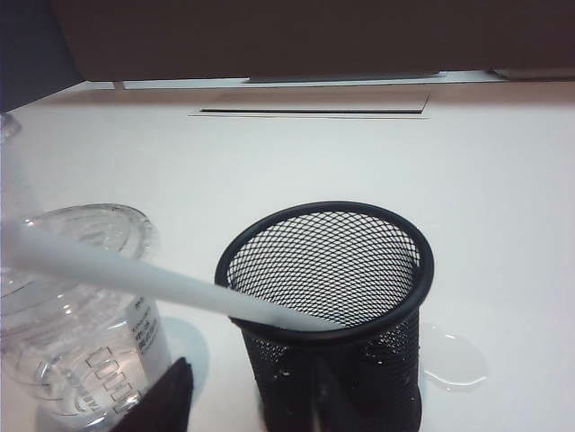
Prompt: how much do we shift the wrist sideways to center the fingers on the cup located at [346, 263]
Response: Looks like 0.036 m right.

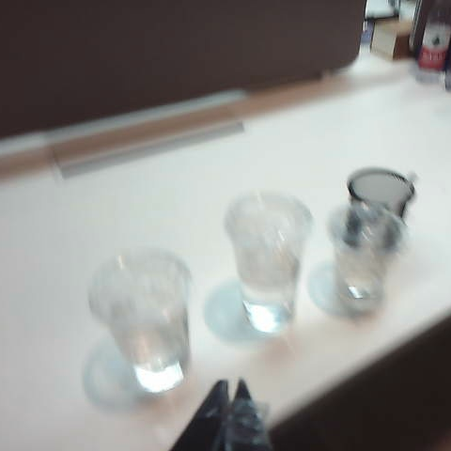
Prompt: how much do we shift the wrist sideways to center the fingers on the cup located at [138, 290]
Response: Looks like 0.122 m left.

